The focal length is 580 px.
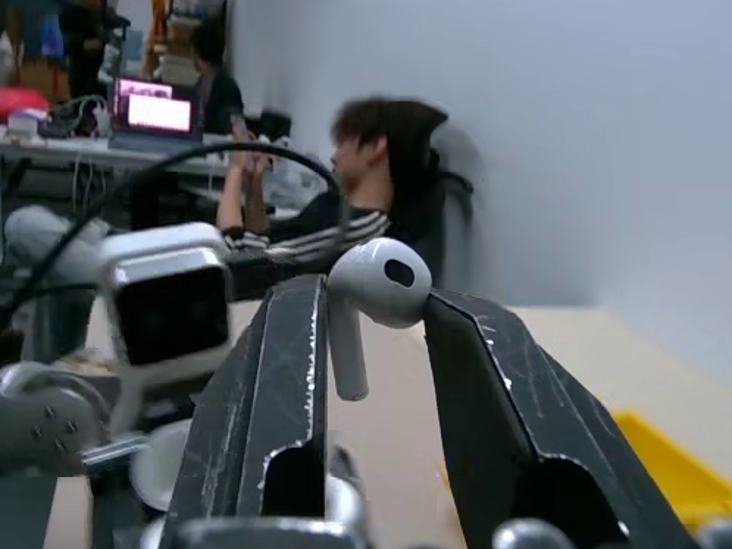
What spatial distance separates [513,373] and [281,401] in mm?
28

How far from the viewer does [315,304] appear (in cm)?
8.5

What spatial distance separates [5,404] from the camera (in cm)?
26.8

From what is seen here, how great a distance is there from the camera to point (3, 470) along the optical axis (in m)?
0.279

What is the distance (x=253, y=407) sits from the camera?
0.207 feet

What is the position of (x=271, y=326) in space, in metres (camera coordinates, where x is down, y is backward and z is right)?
(0.007, -0.076, -0.012)

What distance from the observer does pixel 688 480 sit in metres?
0.452

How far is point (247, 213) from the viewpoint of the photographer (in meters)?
1.156

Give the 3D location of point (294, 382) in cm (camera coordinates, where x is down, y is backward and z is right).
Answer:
(1.2, -6.6, -0.8)

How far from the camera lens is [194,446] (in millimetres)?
61

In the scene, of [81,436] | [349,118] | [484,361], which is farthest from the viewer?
[349,118]

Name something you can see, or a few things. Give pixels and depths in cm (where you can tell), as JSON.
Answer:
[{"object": "earbud", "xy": [369, 297], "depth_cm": 10.3}, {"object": "person", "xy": [366, 198]}]

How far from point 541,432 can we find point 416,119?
1327 mm

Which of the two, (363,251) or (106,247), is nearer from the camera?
(363,251)

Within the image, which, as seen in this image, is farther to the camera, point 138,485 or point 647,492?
point 138,485

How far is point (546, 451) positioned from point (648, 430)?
1.588 ft

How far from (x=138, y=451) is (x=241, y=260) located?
7.8cm

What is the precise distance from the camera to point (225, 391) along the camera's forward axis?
67mm
